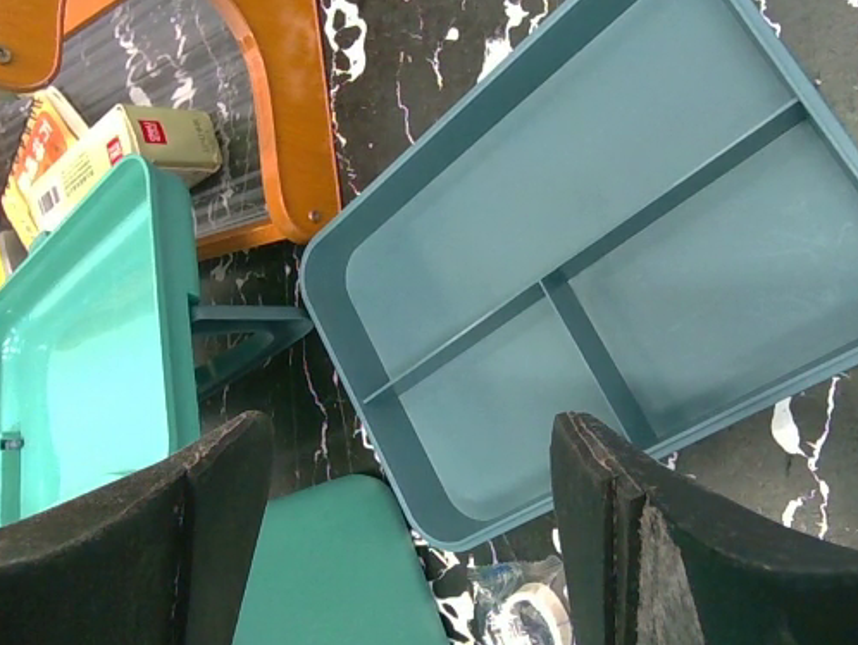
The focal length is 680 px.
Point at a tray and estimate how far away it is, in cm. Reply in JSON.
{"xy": [643, 237], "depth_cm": 25.8}
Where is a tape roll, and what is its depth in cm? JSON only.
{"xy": [536, 595], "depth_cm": 28.7}
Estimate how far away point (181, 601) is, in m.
0.10
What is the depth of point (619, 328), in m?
0.27
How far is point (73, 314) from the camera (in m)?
0.35
